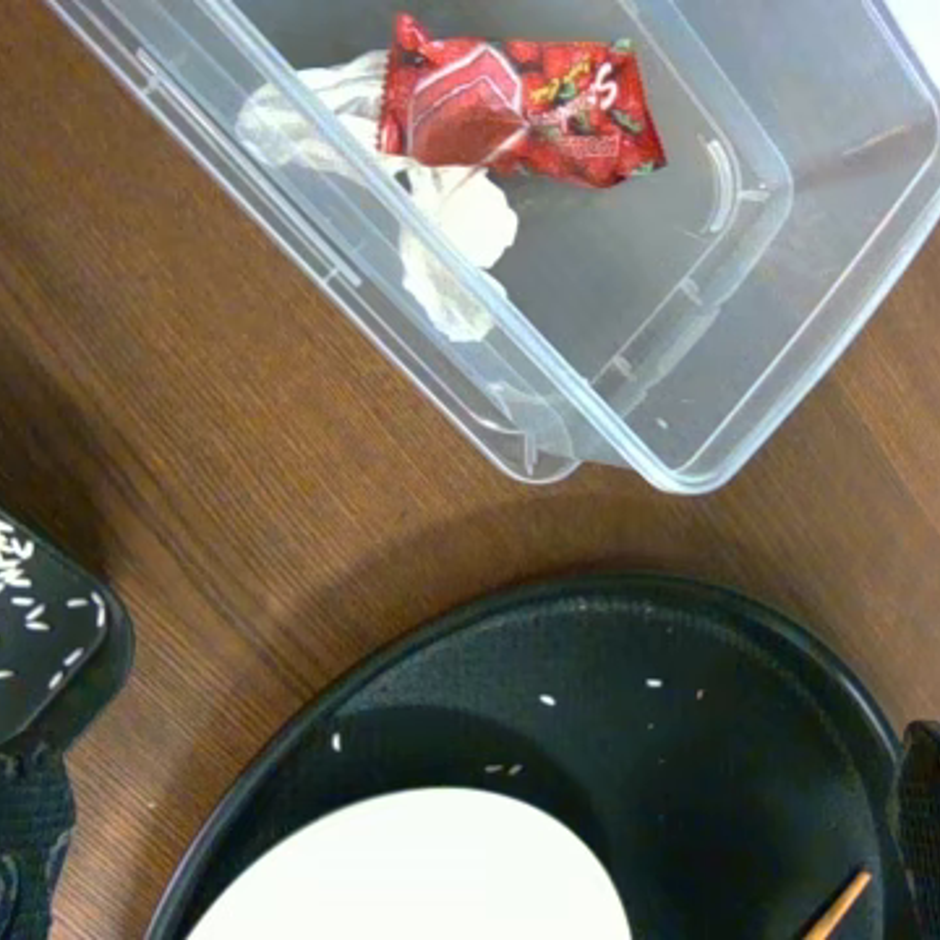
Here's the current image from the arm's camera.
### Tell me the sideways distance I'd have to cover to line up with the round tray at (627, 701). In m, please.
0.059 m to the right.

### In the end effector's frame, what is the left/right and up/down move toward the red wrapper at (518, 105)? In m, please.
0.010 m to the right, 0.057 m up.

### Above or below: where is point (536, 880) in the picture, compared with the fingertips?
Below.

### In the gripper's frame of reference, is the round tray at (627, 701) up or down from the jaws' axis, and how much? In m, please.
0.172 m down.

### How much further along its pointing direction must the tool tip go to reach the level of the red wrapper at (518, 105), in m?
0.259 m.

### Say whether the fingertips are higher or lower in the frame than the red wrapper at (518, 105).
Lower.

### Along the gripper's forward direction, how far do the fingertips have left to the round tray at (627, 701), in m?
0.208 m.

